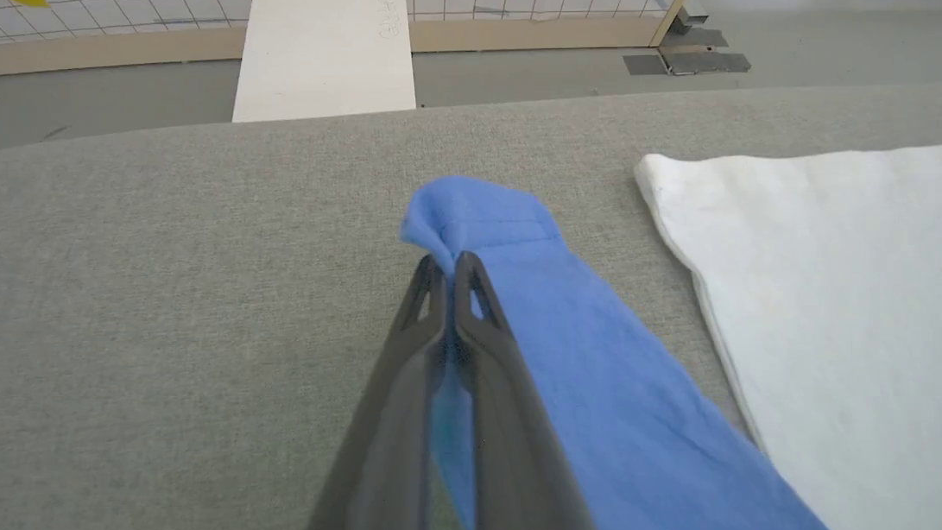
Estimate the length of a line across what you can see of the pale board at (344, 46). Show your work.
Actual size ≈ 22.6 cm
Opposite edges: (242, 52), (410, 43)
Size in pixels = √((410 − 242)² + (52 − 43)²) = 168 px
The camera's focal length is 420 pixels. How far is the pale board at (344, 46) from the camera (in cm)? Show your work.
Depth = focal length × actual size ÷ size in pixels = 420 × 22.6 ÷ 168 = 56.5 cm
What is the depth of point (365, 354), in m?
0.17
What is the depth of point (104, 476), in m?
0.15
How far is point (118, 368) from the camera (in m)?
0.16
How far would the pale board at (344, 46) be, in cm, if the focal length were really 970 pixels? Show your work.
Depth = focal length × actual size ÷ size in pixels = 970 × 22.6 ÷ 168 = 130.5 cm
